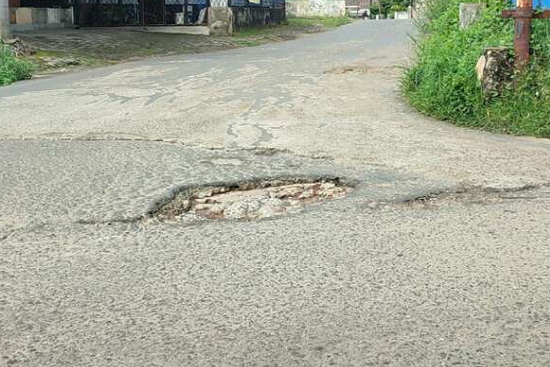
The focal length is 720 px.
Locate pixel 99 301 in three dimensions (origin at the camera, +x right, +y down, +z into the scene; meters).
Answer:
(-0.74, 0.50, 3.04)

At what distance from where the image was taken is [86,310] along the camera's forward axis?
295 centimetres

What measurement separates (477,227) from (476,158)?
1805 millimetres

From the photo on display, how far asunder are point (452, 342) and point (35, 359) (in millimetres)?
1511

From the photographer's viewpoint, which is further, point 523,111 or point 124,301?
point 523,111

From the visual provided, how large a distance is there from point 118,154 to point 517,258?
3.46 m

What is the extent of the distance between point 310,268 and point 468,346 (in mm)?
963

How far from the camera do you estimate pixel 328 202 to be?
14.7ft

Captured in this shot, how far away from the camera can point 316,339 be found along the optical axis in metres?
2.66

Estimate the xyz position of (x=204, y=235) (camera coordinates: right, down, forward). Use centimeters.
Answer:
(-38, 28, 387)

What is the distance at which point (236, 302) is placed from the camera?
3.02m

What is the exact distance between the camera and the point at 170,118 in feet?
25.0

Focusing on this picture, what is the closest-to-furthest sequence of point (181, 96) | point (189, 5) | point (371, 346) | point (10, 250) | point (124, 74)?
point (371, 346), point (10, 250), point (181, 96), point (124, 74), point (189, 5)

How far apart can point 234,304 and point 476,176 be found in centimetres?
269

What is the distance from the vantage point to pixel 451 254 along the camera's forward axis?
3588 mm

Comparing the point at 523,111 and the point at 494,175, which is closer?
the point at 494,175

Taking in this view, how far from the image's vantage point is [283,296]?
3.07m

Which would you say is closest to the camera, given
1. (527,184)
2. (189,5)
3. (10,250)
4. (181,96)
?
(10,250)

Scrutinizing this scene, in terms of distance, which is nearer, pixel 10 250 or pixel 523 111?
pixel 10 250

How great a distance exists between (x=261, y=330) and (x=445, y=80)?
5.54 m

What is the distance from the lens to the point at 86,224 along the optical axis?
407 centimetres

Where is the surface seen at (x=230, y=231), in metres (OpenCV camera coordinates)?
(-0.24, 0.26, 3.95)

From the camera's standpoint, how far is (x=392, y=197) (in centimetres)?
457
